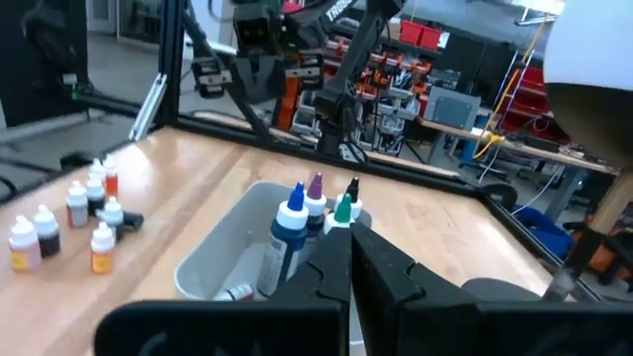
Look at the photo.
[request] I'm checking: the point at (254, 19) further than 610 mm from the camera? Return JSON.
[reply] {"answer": false}
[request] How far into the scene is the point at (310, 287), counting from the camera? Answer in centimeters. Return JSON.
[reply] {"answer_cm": 6.3}
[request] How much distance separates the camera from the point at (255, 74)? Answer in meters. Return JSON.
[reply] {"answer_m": 0.423}
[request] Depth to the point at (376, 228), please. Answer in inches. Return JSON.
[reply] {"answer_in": 19.5}
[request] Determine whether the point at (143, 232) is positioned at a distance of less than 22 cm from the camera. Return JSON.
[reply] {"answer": false}
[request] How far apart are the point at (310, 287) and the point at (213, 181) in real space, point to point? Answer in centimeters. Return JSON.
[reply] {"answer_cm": 48.1}
